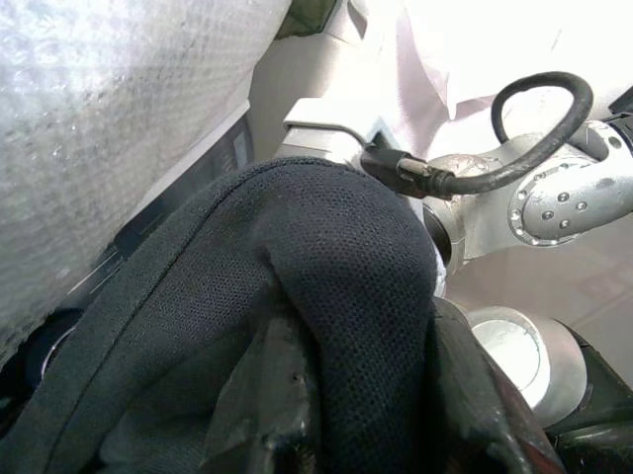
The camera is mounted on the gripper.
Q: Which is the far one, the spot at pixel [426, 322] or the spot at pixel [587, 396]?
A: The spot at pixel [587, 396].
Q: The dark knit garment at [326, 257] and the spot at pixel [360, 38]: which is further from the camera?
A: The spot at pixel [360, 38].
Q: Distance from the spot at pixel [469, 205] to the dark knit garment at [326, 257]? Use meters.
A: 0.161 m.
